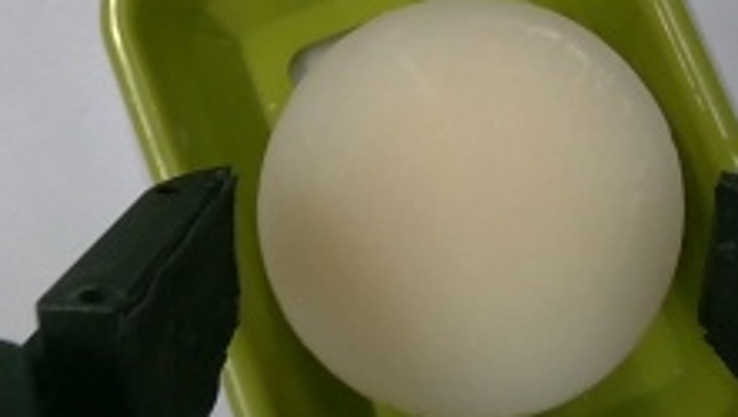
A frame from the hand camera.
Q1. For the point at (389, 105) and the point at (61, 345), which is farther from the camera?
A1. point at (389, 105)

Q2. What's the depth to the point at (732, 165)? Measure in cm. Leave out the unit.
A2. 11.3

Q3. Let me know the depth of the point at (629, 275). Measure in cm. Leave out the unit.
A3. 10.3

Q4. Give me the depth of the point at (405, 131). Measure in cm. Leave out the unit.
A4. 10.6

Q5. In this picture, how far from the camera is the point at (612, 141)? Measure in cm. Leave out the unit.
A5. 10.3

